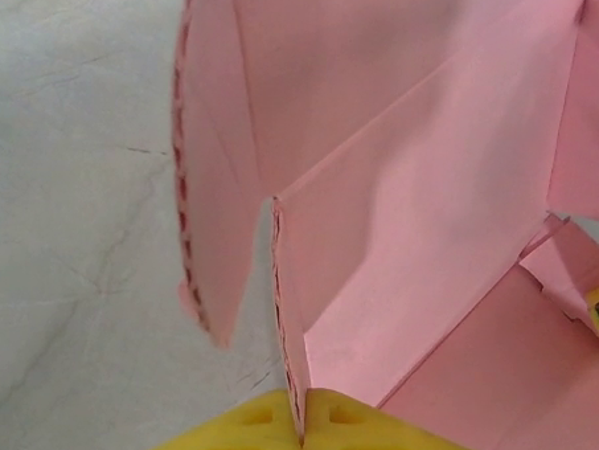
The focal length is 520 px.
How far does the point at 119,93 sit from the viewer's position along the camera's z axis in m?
0.248

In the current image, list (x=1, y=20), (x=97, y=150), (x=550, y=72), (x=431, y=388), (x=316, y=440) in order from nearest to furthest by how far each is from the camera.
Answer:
1. (x=316, y=440)
2. (x=550, y=72)
3. (x=431, y=388)
4. (x=97, y=150)
5. (x=1, y=20)

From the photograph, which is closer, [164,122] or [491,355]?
[491,355]

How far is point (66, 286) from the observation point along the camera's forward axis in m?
0.199

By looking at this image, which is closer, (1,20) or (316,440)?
(316,440)

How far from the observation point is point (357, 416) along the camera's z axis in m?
0.079

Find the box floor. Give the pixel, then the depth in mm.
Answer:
[517,409], 213 mm

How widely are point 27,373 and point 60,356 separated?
1.2cm

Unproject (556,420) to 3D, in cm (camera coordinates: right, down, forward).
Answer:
(10.6, 8.1, 21.3)

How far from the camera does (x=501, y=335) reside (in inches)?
8.96

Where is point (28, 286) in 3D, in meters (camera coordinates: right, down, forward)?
(-0.103, 0.023, 0.196)

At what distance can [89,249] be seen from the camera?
20.8 centimetres

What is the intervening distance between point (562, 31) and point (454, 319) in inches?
4.62

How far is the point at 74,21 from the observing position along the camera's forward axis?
262 millimetres

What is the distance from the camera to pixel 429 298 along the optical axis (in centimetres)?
18.8

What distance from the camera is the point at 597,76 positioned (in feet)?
0.559

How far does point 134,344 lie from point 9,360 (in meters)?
0.043

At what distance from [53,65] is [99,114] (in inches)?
1.44
